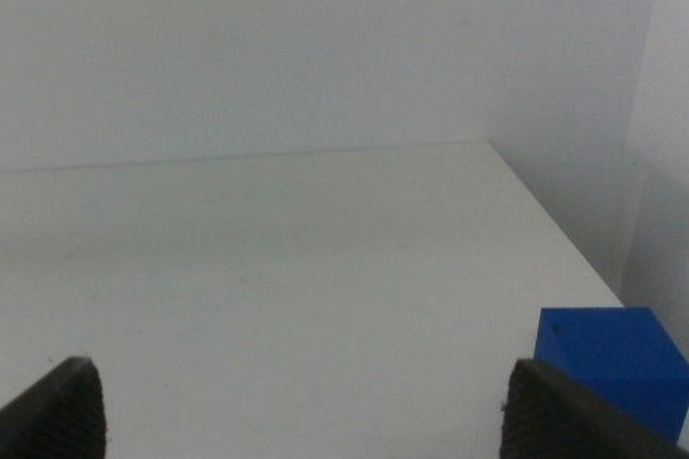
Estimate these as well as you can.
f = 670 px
> What's the lateral misalignment of the blue cube relative to the jaws? Tell me briefly.
Estimate: 5.5in right.
> Tell me how much farther the gripper must advance to line up with the blue cube. Tell me briefly.
5.6in ahead.
